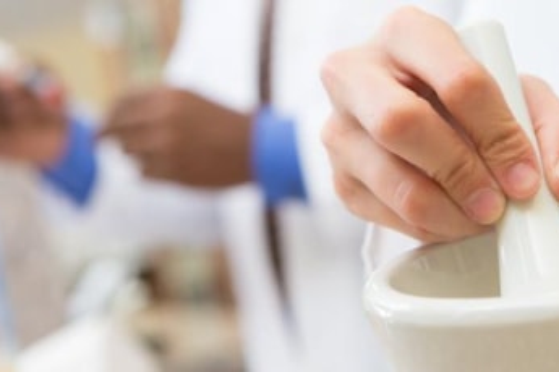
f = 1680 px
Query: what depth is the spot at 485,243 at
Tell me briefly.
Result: Depth: 72.9 cm.
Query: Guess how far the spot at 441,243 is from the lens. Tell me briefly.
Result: Maybe 71.9 cm.
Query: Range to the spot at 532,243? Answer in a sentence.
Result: It's 69.4 cm away.
